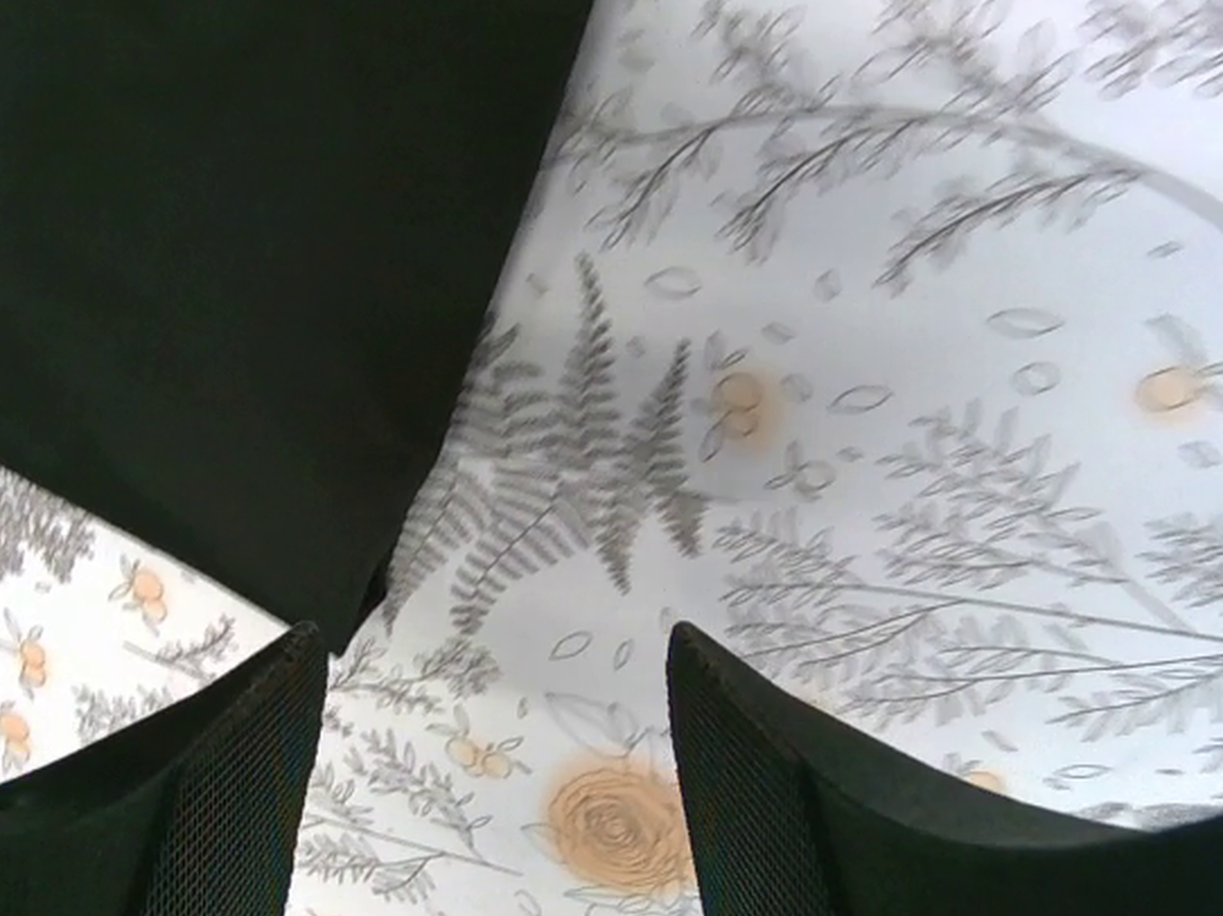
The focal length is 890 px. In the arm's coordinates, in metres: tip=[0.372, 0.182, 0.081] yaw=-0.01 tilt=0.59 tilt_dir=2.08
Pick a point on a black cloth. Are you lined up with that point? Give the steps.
Black cloth: pixel (163, 235)
Spot straight below the gripper: (589, 510)
Error right in the picture ≈ -0.101 m
Error up in the picture ≈ 0.061 m
Picture right, in the arm's axes = (cos(yaw), sin(yaw)) = (cos(-0.01), sin(-0.01)) = (1.000, -0.010)
Picture up, in the arm's axes = (-sin(yaw), cos(yaw)) = (0.010, 1.000)
Move = error right · picture right + error up · picture up = -0.101 · (1.000, -0.010) + 0.061 · (0.010, 1.000) = (-0.100, 0.062) m
Target = tip + move = (0.372, 0.182) + (-0.100, 0.062) = (0.272, 0.244) m
Distance to move = √((-0.100)² + 0.062²) = 0.118 m
Lined up (within 0.02 m)? 0.118 ≥ 0.02, so no
